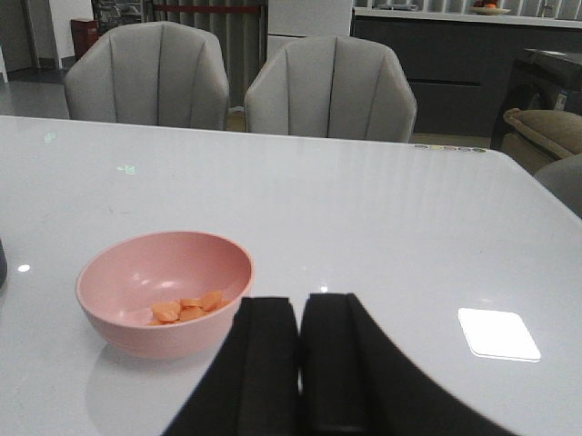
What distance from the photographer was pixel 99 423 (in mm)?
297

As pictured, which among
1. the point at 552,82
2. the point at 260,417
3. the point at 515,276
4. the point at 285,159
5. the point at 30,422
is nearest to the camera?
the point at 260,417

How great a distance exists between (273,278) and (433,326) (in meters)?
0.159

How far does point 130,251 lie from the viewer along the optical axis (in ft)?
1.310

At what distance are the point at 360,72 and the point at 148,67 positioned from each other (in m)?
0.643

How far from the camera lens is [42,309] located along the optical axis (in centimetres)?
39.8

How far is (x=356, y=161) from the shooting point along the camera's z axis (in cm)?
79.6

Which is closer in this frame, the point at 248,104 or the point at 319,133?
the point at 248,104

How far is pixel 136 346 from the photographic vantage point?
30.8cm

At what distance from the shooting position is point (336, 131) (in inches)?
52.92

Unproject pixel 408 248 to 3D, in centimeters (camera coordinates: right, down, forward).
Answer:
(14.2, 4.8, 53.0)

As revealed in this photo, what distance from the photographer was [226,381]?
0.085 meters

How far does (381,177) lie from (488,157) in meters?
0.257

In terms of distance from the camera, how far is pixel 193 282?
1.379 feet

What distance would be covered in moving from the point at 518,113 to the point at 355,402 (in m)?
1.750

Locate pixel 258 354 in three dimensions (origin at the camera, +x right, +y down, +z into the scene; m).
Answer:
(-0.006, 0.031, 0.094)

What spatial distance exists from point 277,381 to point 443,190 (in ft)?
2.166

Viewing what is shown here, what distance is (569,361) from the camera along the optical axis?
0.376 m

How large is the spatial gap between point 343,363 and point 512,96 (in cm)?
222.9

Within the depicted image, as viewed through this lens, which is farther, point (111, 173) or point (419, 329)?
point (111, 173)

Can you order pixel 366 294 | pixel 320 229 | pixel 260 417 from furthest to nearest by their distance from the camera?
pixel 320 229
pixel 366 294
pixel 260 417

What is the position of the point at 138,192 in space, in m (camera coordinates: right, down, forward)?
(-0.211, -0.022, 0.633)

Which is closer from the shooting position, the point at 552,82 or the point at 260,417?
the point at 260,417
